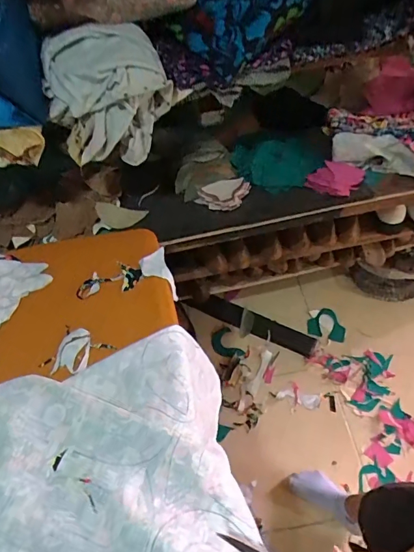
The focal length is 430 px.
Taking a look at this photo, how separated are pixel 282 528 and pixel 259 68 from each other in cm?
105.0

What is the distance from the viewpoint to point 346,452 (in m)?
1.176

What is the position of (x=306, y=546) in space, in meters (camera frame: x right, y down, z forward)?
(0.244, 0.661, 1.047)

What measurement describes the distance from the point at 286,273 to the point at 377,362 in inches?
15.75

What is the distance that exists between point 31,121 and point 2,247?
29.4cm

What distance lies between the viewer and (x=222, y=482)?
48.9cm

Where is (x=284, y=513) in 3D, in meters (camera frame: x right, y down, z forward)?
(0.198, 0.605, 1.089)

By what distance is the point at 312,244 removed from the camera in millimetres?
1133

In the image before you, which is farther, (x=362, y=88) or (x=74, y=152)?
(x=362, y=88)

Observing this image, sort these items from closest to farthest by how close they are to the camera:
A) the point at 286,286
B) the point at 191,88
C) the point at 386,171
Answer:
the point at 191,88 → the point at 386,171 → the point at 286,286

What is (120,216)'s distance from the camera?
35.68 inches

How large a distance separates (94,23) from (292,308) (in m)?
1.044

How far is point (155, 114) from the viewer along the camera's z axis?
0.719 metres

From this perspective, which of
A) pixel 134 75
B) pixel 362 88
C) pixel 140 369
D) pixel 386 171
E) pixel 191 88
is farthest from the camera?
pixel 362 88

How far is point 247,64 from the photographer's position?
27.22 inches

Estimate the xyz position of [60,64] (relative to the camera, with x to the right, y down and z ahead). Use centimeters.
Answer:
(-22.9, -33.0, 66.7)

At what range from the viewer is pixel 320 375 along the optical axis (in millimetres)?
1320

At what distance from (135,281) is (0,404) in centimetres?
25.7

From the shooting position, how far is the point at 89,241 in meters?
0.745

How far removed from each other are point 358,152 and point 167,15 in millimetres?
462

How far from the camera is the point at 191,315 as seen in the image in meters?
1.464

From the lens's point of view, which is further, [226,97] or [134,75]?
[226,97]
